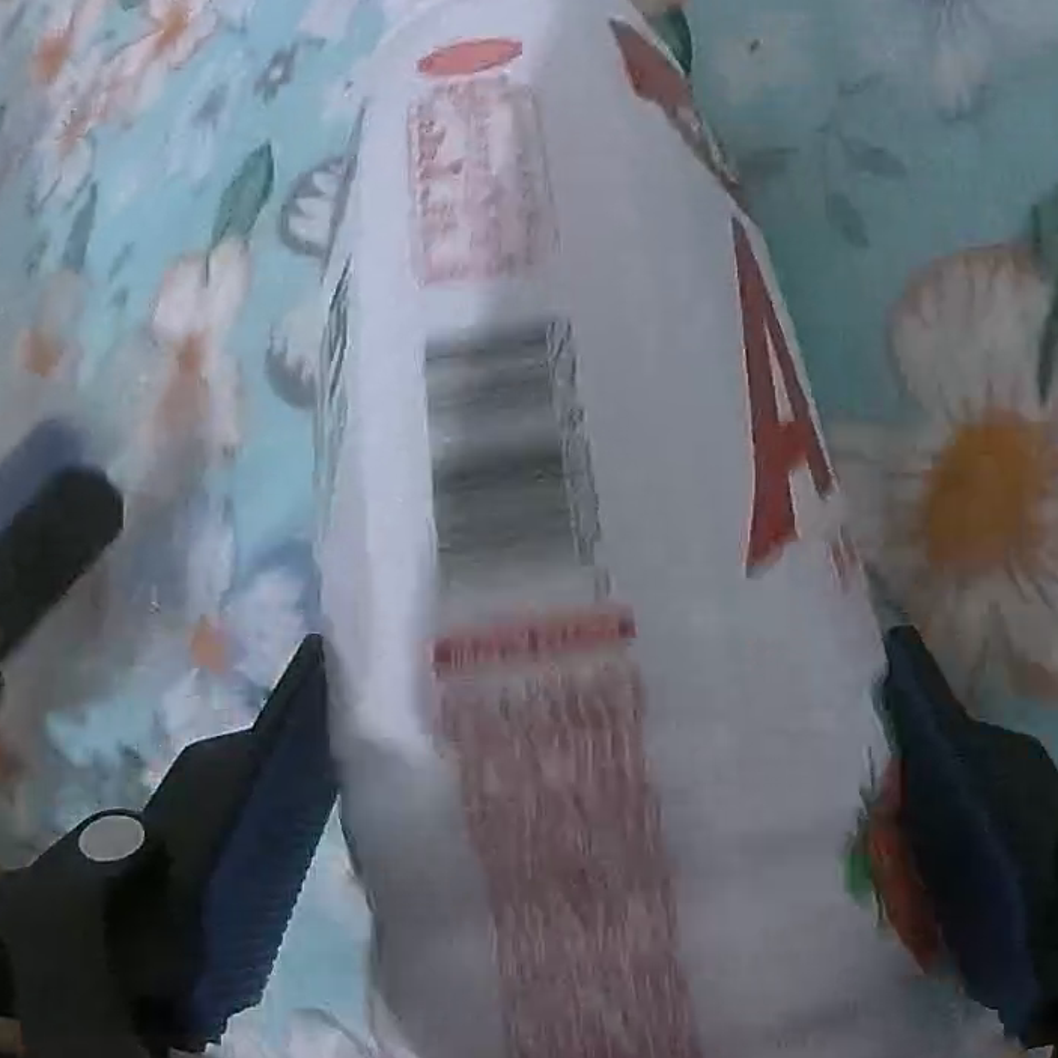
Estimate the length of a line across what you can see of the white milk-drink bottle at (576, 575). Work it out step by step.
Actual size: about 5.8 cm
Opposite edges: (323, 606), (852, 543)
Size in the image = sqrt((852 - 323)^2 + (606 - 543)^2) = 533 px
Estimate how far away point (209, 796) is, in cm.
7.7
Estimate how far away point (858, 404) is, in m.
0.114
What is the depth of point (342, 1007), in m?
0.133
